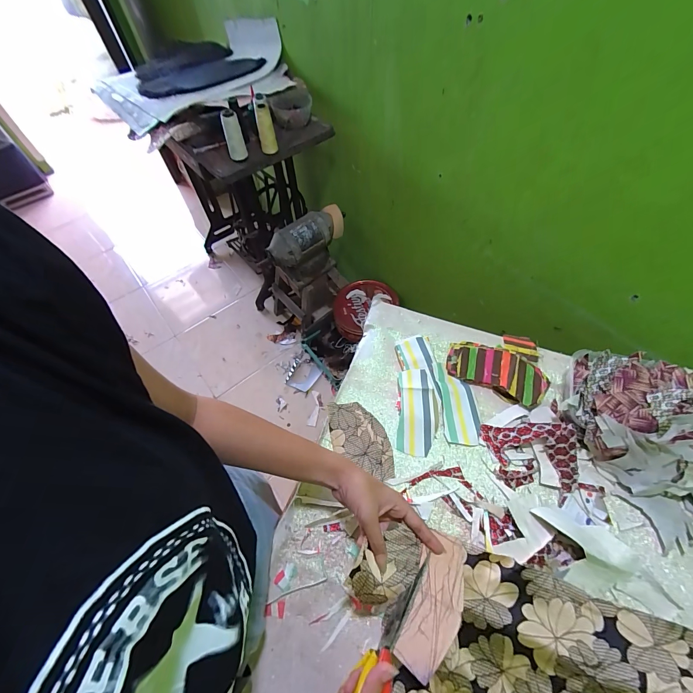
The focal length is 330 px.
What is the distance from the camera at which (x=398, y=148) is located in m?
0.983

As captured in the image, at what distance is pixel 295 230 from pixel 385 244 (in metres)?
0.364

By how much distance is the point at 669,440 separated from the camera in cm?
40.3

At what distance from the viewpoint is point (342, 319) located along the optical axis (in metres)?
1.333

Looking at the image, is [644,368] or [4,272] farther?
[644,368]

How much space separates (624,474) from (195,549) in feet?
1.690

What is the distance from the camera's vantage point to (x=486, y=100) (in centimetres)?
73.2

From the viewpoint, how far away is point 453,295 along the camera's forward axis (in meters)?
1.100

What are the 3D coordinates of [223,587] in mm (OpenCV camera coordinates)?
(-80, 157, 215)

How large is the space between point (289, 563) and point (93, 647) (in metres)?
0.311

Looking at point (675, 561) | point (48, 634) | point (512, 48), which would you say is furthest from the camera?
point (512, 48)

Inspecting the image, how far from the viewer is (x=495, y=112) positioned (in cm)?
76.1

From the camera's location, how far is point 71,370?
0.167m

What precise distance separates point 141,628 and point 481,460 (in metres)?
0.427

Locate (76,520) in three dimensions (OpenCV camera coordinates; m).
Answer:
(-0.122, 0.079, 0.149)

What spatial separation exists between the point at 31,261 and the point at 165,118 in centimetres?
103.6

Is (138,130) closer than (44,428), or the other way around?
(44,428)

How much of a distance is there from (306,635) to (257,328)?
1269 mm

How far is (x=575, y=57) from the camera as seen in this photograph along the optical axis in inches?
24.83

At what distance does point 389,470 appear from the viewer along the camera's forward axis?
47.2cm

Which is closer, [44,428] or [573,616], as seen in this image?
[44,428]

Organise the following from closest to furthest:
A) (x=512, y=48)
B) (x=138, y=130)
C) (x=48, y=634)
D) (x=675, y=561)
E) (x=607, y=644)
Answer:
(x=48, y=634) → (x=607, y=644) → (x=675, y=561) → (x=512, y=48) → (x=138, y=130)

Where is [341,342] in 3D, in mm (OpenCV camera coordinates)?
(-20, -18, 1358)
